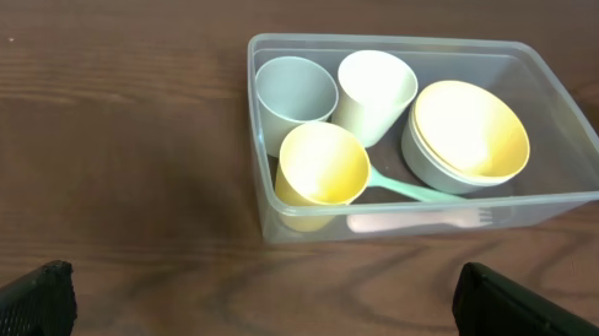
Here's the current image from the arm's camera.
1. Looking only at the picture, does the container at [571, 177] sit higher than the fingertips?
Yes.
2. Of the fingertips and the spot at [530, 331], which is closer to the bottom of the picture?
The spot at [530, 331] is closer to the bottom edge than the fingertips.
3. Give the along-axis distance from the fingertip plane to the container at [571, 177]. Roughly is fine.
250mm from the fingertips.
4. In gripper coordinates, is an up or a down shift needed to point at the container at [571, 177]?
Move down.
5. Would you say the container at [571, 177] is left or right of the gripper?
I'd say right.
